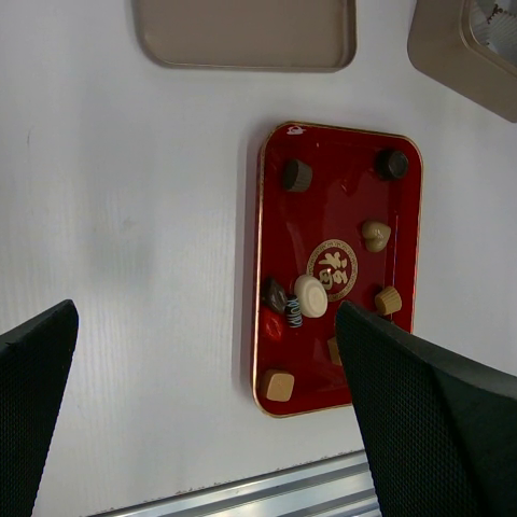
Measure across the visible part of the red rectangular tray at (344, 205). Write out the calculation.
True span ≈ 23.9 cm
Edge pixels: (325, 408), (343, 127)
Span in pixels = √((343 − 325)² + (408 − 127)²) = 282 px
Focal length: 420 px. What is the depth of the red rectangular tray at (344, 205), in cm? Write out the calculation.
Depth = focal length × true span / span in pixels = 420 × 23.9 / 282 = 35.6 cm
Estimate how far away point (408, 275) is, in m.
0.392
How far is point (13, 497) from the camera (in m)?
0.102
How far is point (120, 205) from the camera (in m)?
0.300
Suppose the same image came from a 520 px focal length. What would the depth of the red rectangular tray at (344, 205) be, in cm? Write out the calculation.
Depth = focal length × true span / span in pixels = 520 × 23.9 / 282 = 44.1 cm
